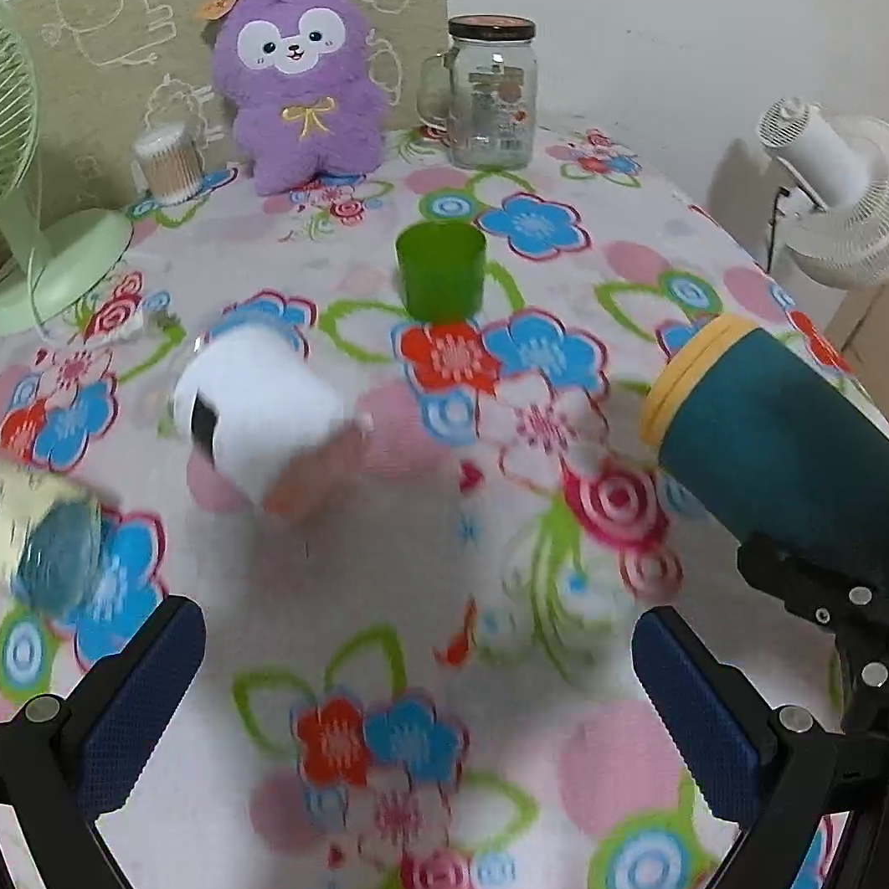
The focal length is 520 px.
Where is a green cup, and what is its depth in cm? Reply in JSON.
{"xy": [444, 298], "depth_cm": 28.7}
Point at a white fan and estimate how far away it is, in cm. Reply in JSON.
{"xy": [826, 245], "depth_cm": 49.0}
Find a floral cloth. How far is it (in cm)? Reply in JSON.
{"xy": [417, 736], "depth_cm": 18.4}
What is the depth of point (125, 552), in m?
0.23
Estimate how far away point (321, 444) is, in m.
0.19
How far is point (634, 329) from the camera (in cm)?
29.5
